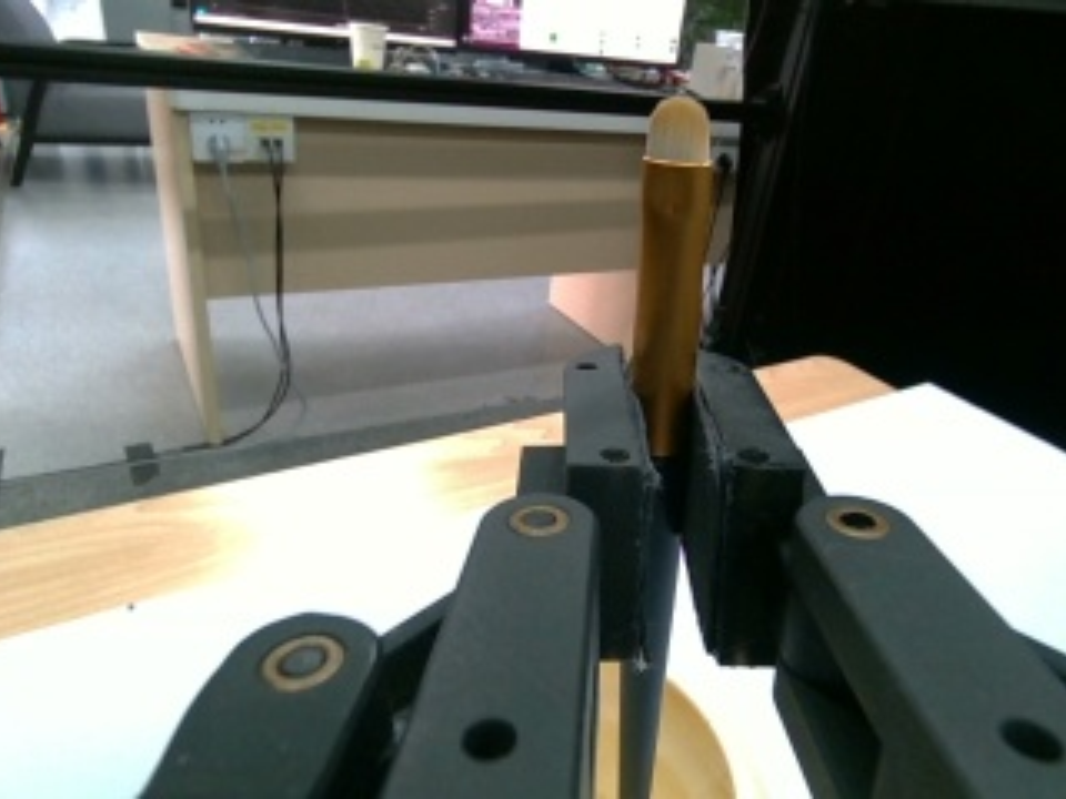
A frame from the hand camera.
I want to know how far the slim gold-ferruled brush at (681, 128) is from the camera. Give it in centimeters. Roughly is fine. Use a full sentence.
The estimated depth of the slim gold-ferruled brush at (681, 128) from the camera is 9 cm.

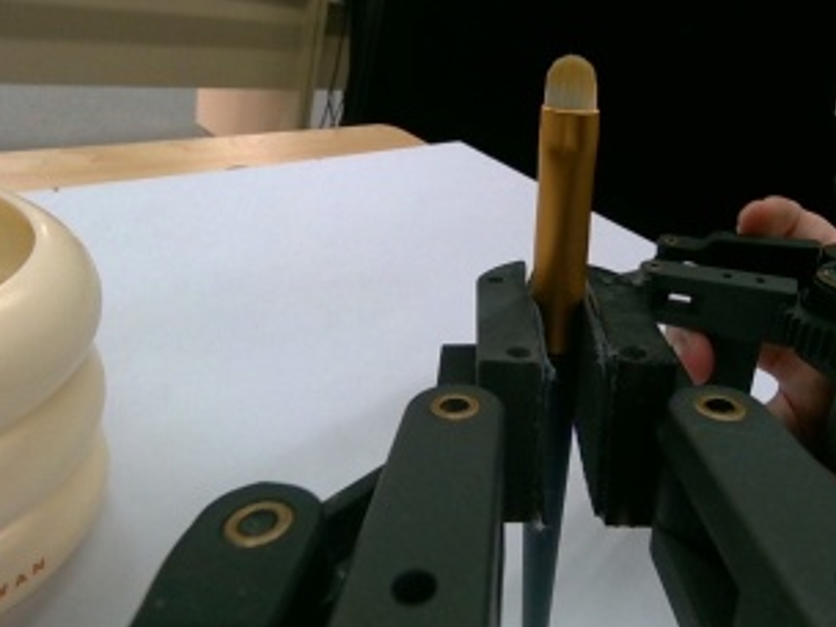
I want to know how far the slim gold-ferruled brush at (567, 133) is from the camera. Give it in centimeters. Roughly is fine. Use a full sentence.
The estimated depth of the slim gold-ferruled brush at (567, 133) from the camera is 9 cm.

